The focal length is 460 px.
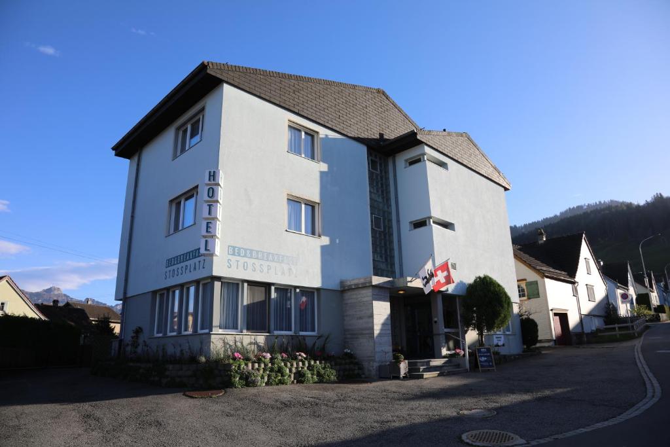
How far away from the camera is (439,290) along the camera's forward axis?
1870 centimetres

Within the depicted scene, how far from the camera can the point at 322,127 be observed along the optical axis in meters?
19.0

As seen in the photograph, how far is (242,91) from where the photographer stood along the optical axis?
16.3 metres

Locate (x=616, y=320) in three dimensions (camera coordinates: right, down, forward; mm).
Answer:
(24208, 8322, 39875)

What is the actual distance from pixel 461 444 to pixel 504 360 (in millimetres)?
14453

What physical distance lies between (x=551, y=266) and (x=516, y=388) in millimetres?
28539

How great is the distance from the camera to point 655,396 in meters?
10.3

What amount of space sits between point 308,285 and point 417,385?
500 cm

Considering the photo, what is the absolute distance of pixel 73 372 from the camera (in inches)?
769

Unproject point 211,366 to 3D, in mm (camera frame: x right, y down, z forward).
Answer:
(-3368, 3874, 12602)

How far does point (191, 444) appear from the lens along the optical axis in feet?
24.8

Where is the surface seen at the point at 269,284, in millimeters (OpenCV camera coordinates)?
(-2162, 2021, 15406)

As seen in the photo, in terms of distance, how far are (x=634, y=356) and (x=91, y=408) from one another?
19066 mm

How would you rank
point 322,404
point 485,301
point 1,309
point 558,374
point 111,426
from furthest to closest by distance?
point 1,309
point 485,301
point 558,374
point 322,404
point 111,426

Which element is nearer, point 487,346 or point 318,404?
point 318,404

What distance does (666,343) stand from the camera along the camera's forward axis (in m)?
22.2

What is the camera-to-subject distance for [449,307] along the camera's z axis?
817 inches

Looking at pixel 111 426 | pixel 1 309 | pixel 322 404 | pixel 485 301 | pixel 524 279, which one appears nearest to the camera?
pixel 111 426

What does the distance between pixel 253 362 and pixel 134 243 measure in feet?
28.6

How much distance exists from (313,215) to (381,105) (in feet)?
28.8

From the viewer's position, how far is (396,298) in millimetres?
20109

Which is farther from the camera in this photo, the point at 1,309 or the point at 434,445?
the point at 1,309

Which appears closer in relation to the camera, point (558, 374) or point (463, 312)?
point (558, 374)
